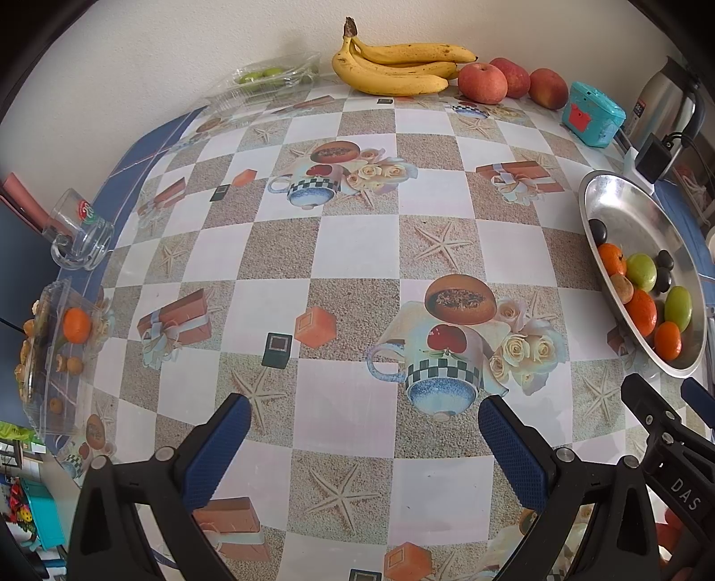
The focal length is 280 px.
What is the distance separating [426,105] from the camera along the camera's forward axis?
0.277 m

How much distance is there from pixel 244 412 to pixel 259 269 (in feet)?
0.465

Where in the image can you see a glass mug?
(82, 237)

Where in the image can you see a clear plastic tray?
[49,353]

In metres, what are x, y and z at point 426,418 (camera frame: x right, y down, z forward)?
(0.040, 0.065, 0.161)

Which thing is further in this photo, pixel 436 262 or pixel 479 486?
pixel 436 262

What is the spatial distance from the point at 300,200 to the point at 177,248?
143 millimetres

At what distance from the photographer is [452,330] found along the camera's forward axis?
0.587ft

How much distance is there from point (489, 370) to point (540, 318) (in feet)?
0.198

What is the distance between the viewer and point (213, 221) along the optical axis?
9.53 inches

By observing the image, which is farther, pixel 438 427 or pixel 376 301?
pixel 376 301

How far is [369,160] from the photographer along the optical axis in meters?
0.245

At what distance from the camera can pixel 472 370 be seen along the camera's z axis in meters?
0.168

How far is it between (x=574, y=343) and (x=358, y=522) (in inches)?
7.90

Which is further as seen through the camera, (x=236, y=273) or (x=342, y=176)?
(x=342, y=176)

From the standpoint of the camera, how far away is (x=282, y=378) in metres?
0.179

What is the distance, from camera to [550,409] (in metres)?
0.152

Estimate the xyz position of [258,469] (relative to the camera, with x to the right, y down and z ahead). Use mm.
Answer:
(-71, 106, 158)

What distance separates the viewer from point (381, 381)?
17.2 cm
